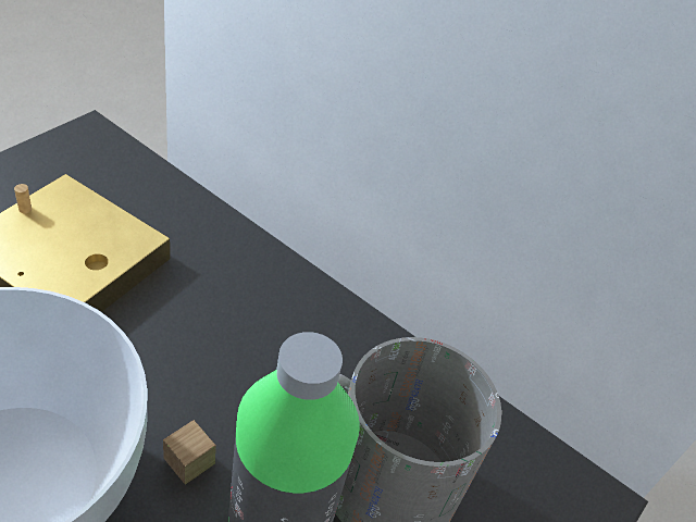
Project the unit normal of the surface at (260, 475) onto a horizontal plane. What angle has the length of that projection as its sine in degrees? 90 deg
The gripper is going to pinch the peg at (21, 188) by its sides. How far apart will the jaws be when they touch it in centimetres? 1.0 cm
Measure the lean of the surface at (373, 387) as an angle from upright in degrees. 0 deg
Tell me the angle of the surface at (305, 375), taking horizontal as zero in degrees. 1 deg
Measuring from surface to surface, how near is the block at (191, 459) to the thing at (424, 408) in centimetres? 5.8 cm
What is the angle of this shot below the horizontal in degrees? 44 deg
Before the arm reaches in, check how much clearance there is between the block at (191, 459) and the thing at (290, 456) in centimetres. 2.8 cm
